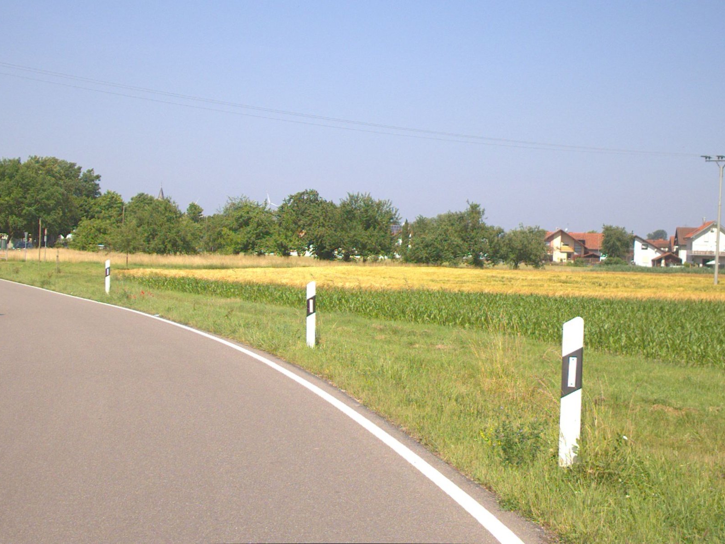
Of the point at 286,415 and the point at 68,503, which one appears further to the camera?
the point at 286,415

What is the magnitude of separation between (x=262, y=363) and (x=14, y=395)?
471 cm

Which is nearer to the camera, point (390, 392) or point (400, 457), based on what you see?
point (400, 457)

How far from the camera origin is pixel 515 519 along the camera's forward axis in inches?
341

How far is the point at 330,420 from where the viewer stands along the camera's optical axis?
1365 cm

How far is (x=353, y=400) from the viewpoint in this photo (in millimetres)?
15372

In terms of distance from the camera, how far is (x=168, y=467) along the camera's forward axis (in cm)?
1072

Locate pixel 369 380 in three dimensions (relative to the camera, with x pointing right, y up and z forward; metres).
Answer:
(0.08, -1.21, 17.55)

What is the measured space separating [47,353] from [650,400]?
28.9ft

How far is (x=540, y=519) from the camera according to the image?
845cm

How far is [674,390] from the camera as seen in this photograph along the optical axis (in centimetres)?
2451

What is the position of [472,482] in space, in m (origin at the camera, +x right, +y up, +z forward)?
(0.71, -1.35, 10.07)

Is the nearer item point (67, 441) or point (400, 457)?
point (400, 457)

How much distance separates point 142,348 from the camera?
76.7 ft

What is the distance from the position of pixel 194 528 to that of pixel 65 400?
24.7ft

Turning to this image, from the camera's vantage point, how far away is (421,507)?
29.8 feet

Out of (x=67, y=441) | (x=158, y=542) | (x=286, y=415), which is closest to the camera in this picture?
(x=158, y=542)

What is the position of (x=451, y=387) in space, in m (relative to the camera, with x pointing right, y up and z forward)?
(0.99, -1.29, 17.37)

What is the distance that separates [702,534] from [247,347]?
15.9 m

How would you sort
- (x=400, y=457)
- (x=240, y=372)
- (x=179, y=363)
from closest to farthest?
(x=400, y=457), (x=240, y=372), (x=179, y=363)

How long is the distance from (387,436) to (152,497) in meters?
3.31

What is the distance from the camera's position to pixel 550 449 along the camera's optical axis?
10.2m

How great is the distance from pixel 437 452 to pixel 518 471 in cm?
168
